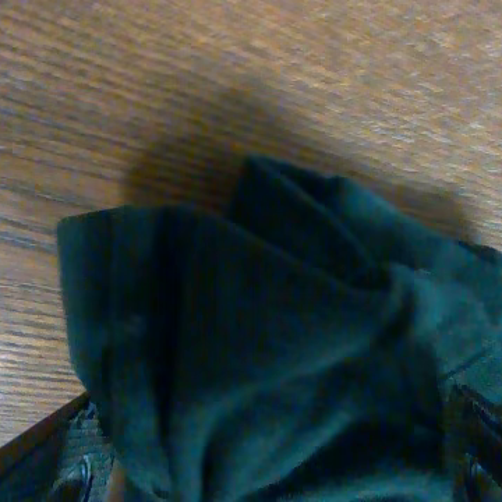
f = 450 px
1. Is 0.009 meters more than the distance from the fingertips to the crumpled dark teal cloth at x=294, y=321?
no
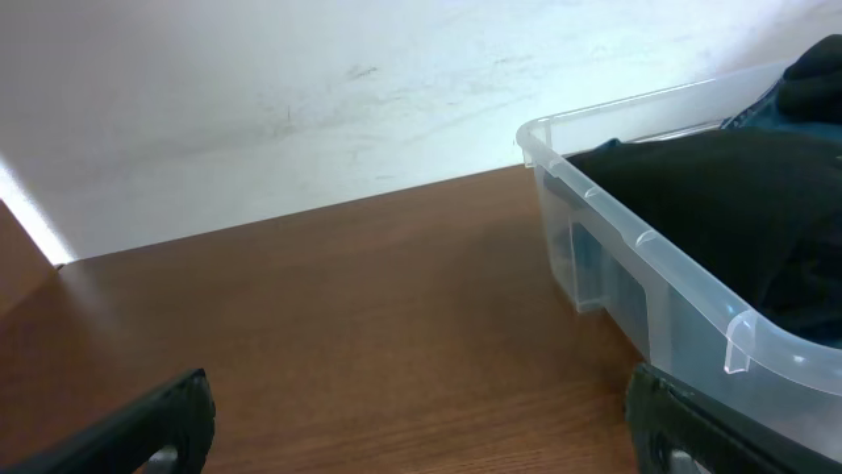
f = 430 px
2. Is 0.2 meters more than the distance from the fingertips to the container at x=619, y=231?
yes
